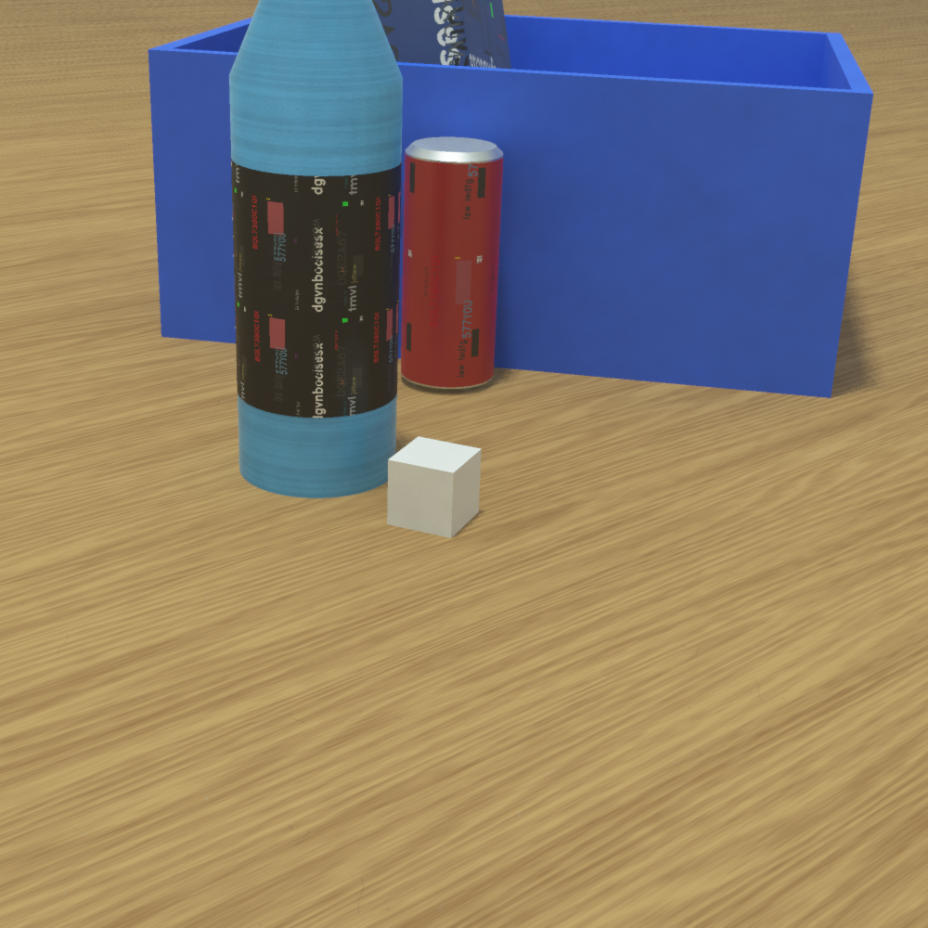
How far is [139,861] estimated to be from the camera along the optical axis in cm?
43.4

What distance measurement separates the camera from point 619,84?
2.589 ft

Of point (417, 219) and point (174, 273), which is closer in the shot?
point (417, 219)

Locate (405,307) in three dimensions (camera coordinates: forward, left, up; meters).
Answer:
(0.812, 0.033, 0.087)

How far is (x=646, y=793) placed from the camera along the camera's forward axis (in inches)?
18.67

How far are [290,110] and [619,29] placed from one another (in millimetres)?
509

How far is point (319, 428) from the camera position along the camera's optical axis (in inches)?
26.25

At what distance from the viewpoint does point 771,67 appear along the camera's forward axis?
3.438 feet

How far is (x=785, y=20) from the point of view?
9.307ft

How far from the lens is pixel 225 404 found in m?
0.79

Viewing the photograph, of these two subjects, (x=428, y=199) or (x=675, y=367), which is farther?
(x=675, y=367)

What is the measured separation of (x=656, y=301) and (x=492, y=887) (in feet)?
1.53

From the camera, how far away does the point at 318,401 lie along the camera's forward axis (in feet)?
2.17

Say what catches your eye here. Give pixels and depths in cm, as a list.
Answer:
- can (450, 263): 78.5 cm

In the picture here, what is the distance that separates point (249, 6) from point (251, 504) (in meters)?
2.26

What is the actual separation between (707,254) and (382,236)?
24.0 centimetres

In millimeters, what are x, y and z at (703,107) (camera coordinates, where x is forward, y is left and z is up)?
(786, -129, 192)

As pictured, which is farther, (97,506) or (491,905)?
(97,506)
